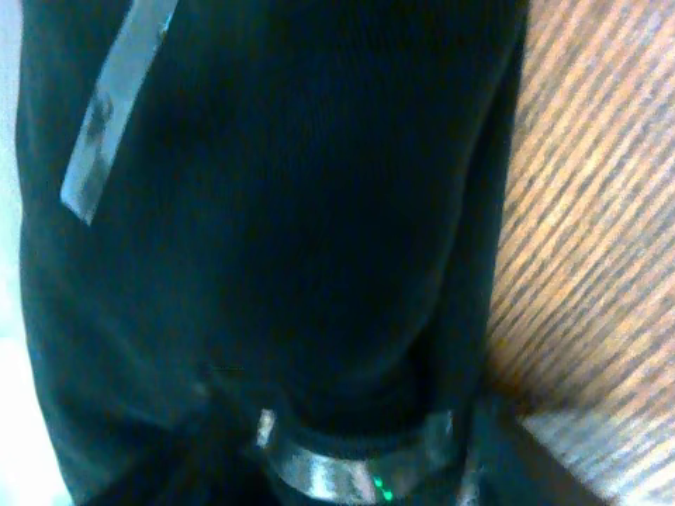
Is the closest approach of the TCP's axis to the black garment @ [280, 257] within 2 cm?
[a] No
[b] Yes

a

